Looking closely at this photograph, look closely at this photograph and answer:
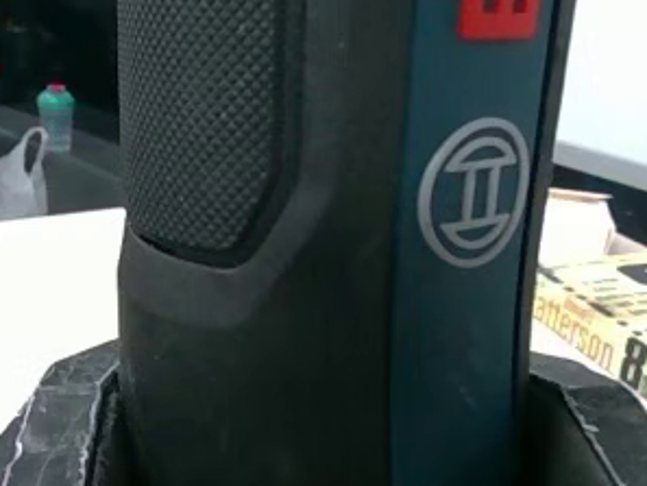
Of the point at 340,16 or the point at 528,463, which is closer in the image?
the point at 340,16

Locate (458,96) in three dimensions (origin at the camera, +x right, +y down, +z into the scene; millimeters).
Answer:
(9, -10, 62)

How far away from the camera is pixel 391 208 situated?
0.062m

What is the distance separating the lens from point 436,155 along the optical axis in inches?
2.47

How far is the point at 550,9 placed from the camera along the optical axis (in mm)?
65

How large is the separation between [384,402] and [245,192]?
0.019 metres

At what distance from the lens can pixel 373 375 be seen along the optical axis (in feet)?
0.215

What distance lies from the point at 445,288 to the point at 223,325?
17 millimetres

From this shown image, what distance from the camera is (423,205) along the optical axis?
0.063m

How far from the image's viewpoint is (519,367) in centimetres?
7.4

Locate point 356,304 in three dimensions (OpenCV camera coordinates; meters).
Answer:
(0.002, 0.004, 0.064)

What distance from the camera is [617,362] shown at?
0.552 meters

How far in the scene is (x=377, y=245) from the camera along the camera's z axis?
6.3 centimetres

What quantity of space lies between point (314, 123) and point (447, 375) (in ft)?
0.074

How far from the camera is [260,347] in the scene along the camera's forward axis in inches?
2.55

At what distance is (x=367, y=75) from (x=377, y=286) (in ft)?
0.050

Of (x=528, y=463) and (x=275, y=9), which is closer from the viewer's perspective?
(x=275, y=9)

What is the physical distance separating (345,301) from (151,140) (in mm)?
20

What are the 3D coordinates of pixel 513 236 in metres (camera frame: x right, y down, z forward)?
(0.014, 0.000, 0.068)

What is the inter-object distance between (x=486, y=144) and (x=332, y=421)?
2.4 cm
